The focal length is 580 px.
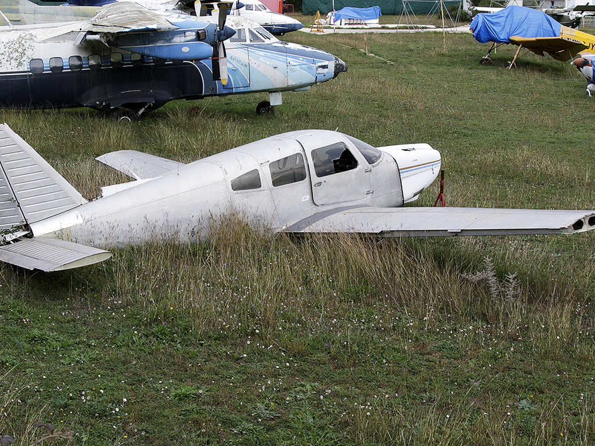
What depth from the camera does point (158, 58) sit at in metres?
16.7

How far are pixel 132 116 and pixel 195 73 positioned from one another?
232cm

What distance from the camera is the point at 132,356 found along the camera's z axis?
235 inches

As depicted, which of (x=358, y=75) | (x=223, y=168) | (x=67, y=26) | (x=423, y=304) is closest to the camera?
(x=423, y=304)

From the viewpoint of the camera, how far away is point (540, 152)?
638 inches

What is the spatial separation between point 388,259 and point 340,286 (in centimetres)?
92

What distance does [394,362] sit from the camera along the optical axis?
240 inches

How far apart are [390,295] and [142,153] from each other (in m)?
6.51

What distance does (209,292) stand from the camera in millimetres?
7238

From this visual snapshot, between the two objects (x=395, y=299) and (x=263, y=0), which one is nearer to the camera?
(x=395, y=299)

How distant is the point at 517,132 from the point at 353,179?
10990 millimetres

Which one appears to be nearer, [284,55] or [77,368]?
[77,368]

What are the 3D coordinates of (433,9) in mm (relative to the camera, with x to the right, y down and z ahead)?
(15618, -24566, 67296)

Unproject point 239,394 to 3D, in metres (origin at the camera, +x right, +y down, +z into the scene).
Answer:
(-0.55, 1.61, 5.45)

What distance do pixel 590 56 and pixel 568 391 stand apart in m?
25.4

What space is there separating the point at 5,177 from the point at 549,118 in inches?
735

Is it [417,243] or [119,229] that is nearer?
[119,229]

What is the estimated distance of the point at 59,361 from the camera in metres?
5.76

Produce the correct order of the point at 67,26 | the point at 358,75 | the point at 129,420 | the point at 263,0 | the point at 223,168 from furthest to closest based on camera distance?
the point at 263,0 → the point at 358,75 → the point at 67,26 → the point at 223,168 → the point at 129,420

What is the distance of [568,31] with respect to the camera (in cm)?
3121

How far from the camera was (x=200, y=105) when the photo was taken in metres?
20.7

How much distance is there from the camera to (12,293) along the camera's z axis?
6933 millimetres

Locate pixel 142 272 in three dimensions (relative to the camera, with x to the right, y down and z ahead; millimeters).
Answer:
(-2040, 656, 7596)
